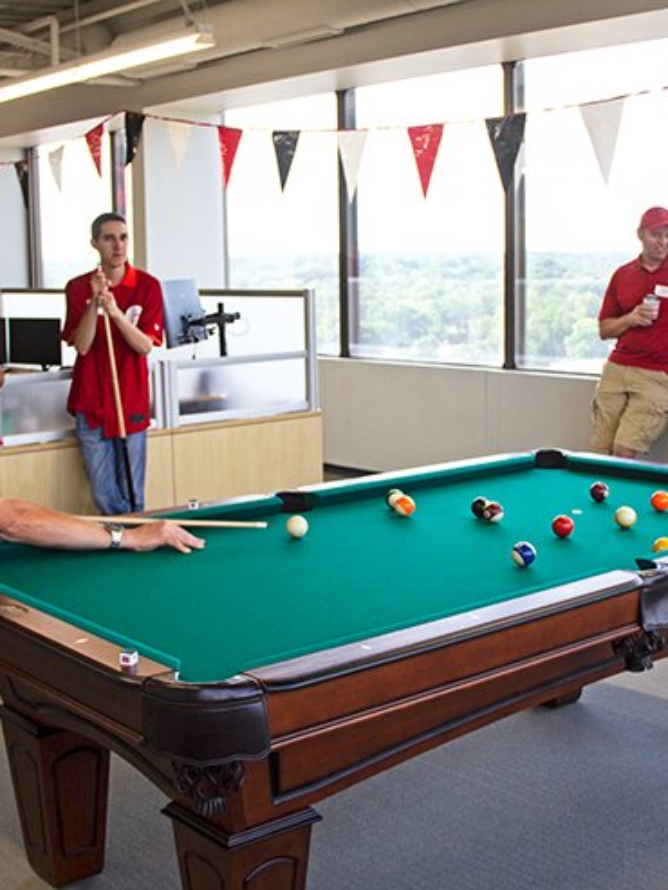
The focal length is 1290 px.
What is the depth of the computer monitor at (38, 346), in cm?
648.8
